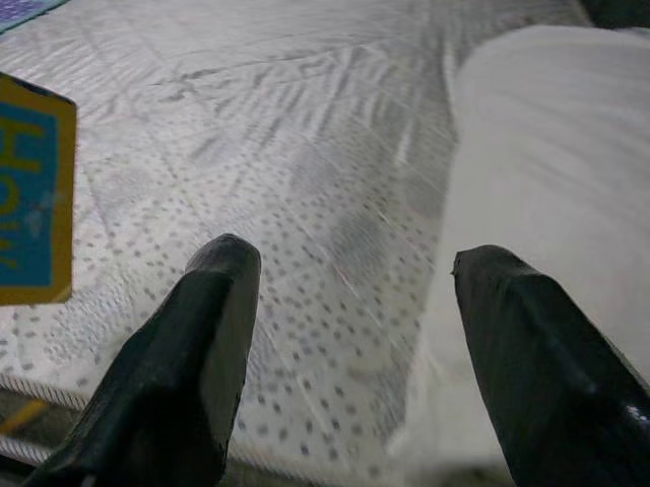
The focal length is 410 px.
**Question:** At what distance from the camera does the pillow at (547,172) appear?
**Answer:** 33 centimeters

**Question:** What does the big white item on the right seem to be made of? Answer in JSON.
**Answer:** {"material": "fabric"}

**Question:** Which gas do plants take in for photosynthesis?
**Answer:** Carbon dioxide

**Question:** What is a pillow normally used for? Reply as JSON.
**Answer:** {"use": "resting the head on while sleeping"}

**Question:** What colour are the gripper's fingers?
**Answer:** The gripper's fingers are black.

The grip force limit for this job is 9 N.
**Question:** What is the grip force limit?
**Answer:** The grip force limit is 9 N.

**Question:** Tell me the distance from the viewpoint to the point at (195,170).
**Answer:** 54 centimeters

